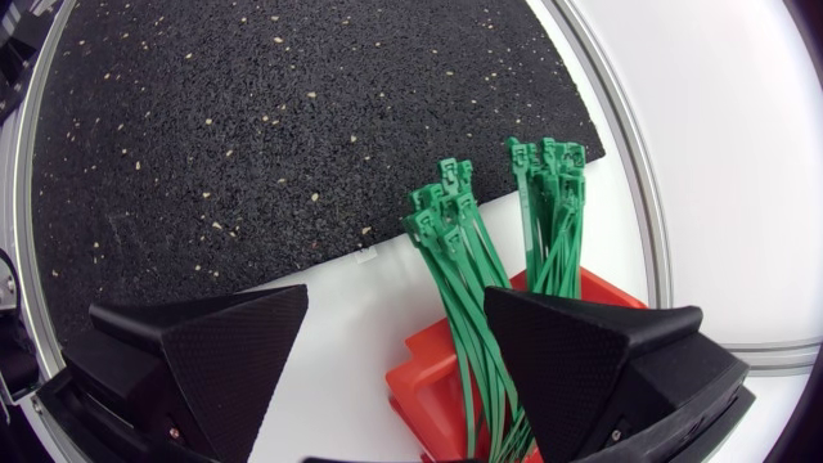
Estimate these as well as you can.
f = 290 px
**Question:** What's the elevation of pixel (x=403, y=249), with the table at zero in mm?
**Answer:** 0mm

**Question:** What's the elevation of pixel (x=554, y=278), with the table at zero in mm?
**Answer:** 82mm

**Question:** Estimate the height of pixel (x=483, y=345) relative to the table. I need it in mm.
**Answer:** 72mm

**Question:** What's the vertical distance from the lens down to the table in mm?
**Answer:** 191mm

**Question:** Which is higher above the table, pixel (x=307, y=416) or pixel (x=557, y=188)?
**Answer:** pixel (x=557, y=188)

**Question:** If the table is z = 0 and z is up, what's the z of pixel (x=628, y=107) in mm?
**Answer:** 34mm

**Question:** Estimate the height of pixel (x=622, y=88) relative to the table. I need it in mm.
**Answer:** 34mm

